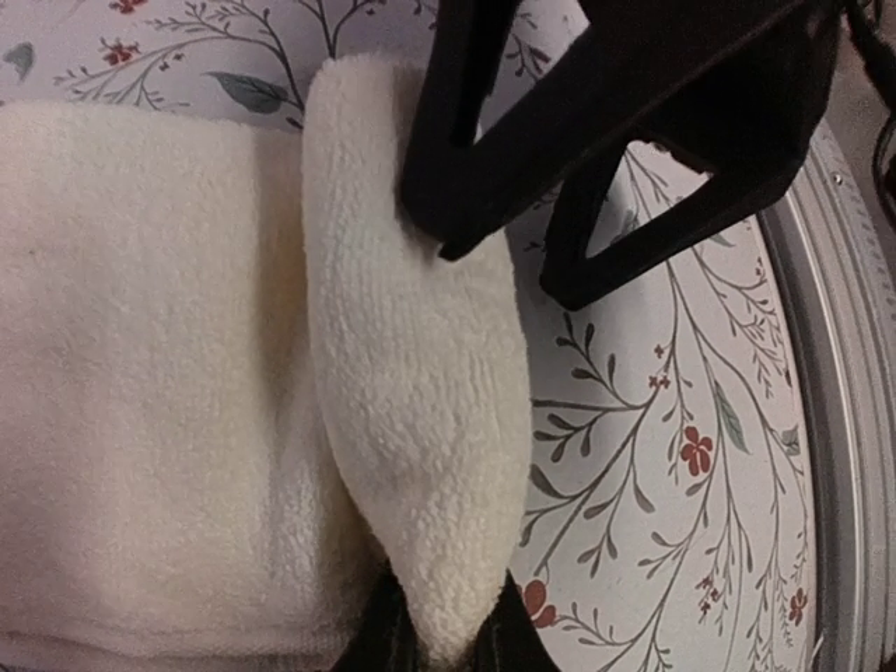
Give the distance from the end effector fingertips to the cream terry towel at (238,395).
0.057 m
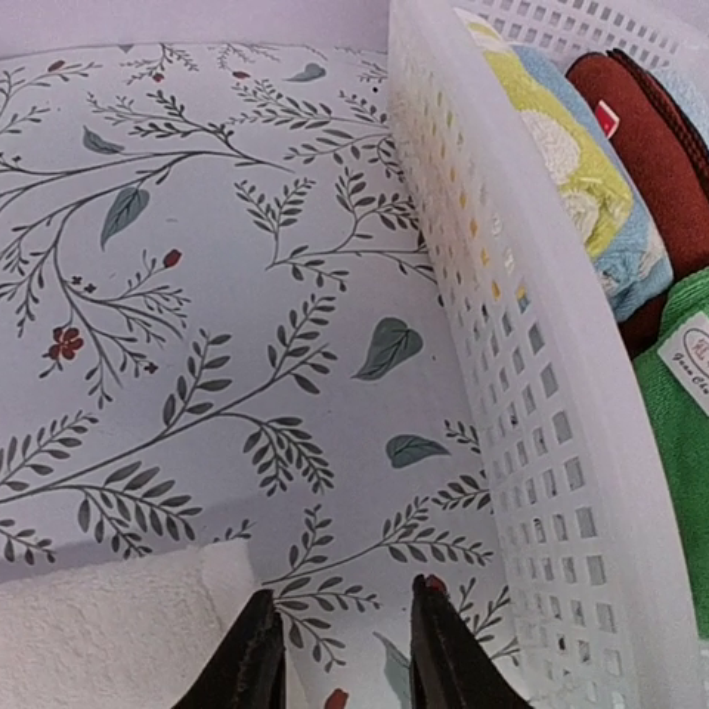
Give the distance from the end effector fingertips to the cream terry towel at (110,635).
0.076 m
